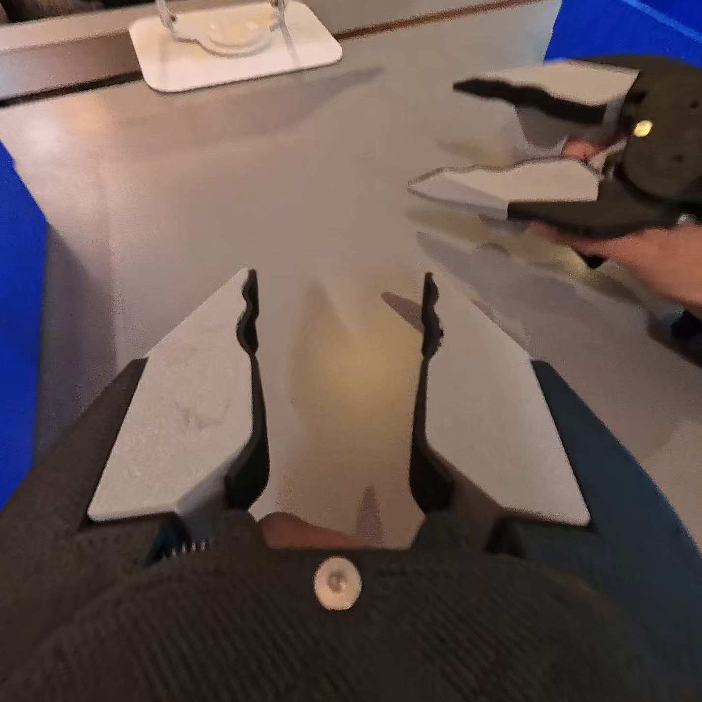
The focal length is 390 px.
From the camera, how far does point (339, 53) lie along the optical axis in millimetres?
431

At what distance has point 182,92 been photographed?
38.5 cm

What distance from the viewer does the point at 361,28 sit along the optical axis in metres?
0.467

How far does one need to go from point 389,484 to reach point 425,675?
0.633 feet

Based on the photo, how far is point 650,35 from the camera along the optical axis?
1.044ft

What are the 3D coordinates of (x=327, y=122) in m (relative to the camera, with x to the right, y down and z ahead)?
(-0.025, -0.233, 0.377)

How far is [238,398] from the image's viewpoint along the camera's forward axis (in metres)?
0.082

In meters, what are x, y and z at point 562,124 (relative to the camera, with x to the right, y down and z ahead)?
(0.130, -0.141, 0.233)

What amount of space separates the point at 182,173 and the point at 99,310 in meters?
0.146

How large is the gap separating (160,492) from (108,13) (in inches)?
25.65

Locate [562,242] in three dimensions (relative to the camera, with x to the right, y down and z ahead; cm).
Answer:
(12.7, -6.7, 23.6)

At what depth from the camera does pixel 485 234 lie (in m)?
0.324

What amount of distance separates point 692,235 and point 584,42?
29.0 centimetres

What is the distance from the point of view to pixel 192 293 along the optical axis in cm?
28.1

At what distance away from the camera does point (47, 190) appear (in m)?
0.314

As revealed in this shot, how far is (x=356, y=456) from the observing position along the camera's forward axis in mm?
241

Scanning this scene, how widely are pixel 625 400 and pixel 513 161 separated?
238 mm

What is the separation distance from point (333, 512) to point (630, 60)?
0.292 meters
